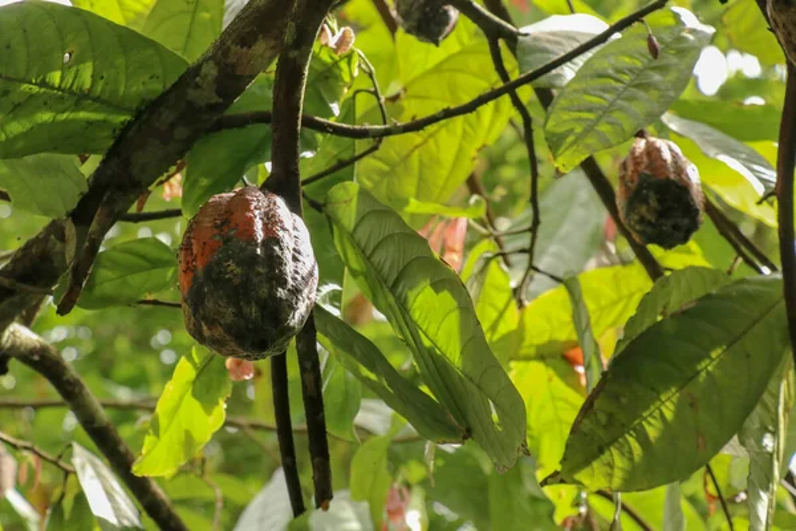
(1) Which one's further back, the thin twig at (530,161) or the diseased cacao pod at (246,274)?
Solution: thin twig
(2) Could you tell me whether the diseased cacao pod at (246,274) would fit into a gap 0.2 meters wide? Answer yes or no.
Solution: yes
